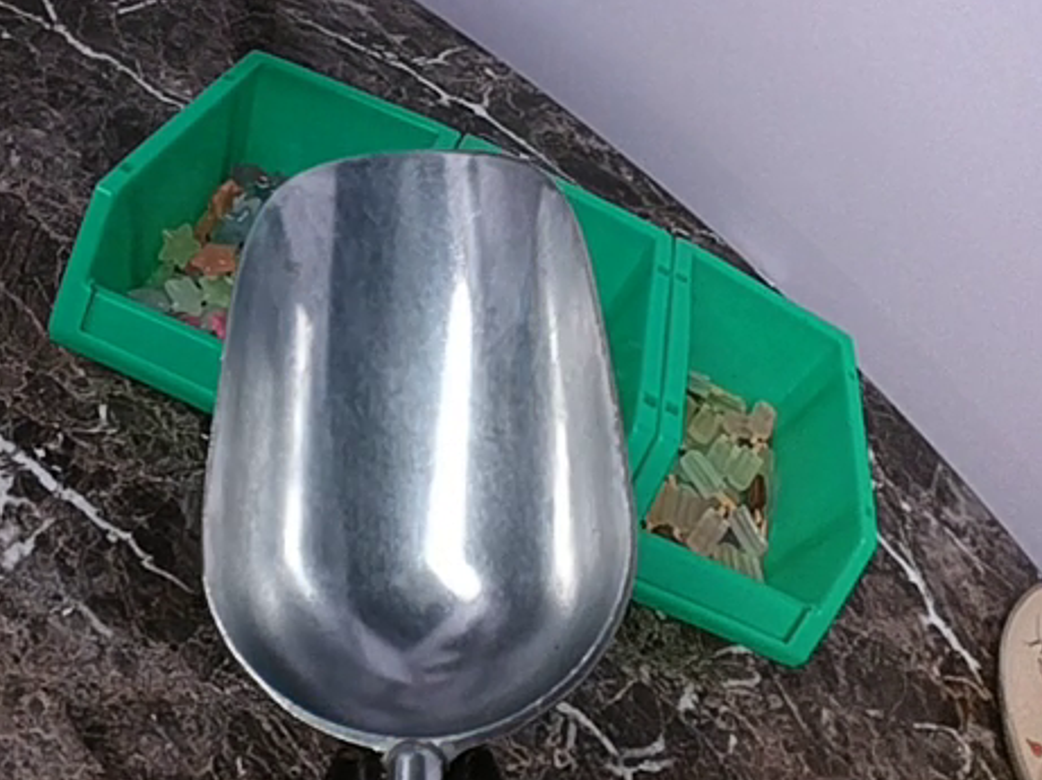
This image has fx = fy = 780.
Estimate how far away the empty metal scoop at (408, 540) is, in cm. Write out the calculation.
Physical span ≈ 5.7 cm
Opposite edges: (204, 540), (634, 540)
Apparent span = 634 − 204 = 430 px
Depth = focal length × physical span / apparent span = 780 × 5.7 / 430 = 10.3 cm
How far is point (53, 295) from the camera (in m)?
0.343
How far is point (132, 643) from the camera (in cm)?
26.2
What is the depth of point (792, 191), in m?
0.524
